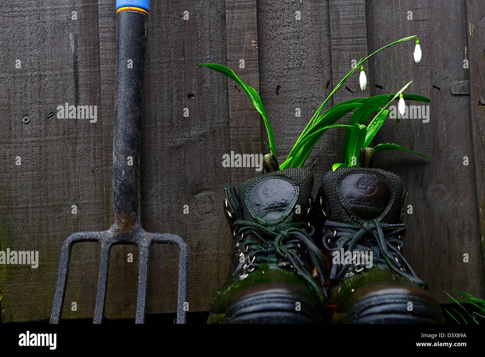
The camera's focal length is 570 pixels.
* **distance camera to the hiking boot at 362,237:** 0.569 m
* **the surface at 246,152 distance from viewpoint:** 0.733 m
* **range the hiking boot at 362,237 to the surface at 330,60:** 0.279 m
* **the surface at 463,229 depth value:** 0.739 m
